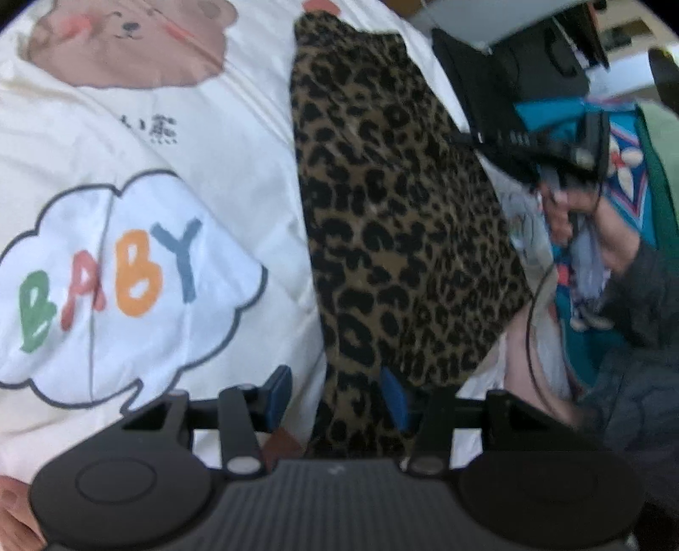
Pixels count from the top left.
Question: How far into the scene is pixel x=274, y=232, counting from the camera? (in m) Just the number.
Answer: 0.198

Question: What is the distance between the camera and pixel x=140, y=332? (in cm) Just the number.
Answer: 13.8

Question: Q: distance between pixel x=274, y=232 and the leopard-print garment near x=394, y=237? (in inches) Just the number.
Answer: 3.4

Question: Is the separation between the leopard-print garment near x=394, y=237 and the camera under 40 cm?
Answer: Yes.

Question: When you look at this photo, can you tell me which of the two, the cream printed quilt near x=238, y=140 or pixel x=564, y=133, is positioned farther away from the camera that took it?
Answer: pixel x=564, y=133

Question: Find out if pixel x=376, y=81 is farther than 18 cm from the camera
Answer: Yes.

